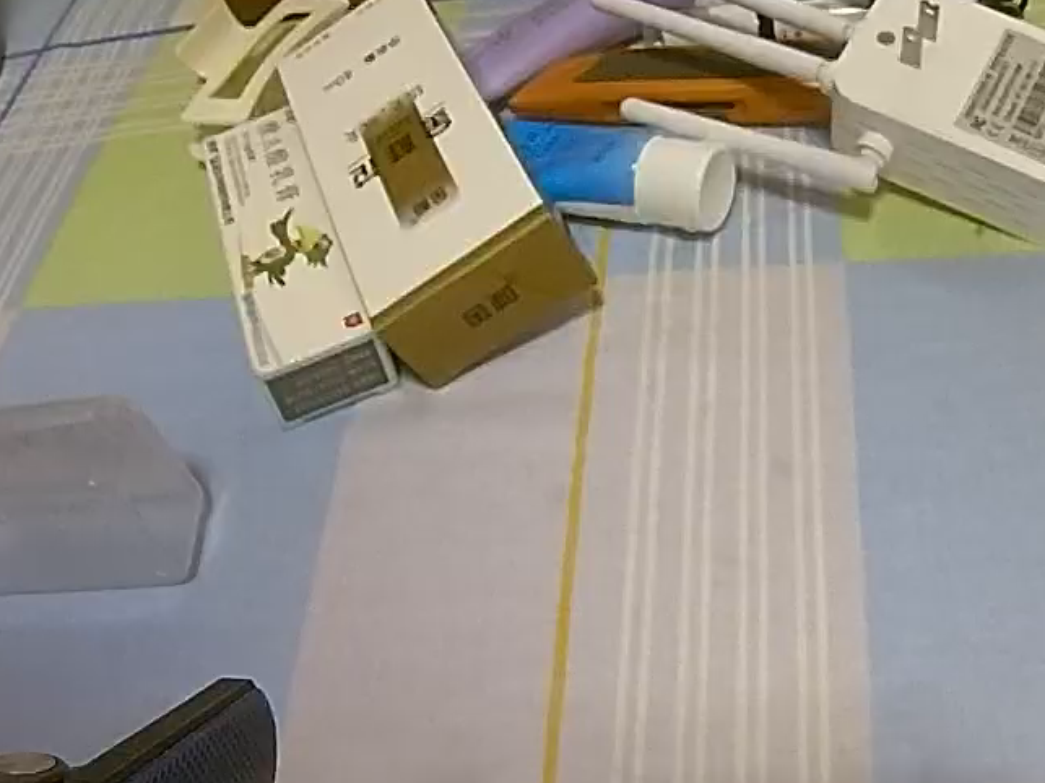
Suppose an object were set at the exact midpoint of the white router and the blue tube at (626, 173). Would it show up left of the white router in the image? yes
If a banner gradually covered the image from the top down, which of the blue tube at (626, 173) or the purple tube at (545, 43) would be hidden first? the purple tube
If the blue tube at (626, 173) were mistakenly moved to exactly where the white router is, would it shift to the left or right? right
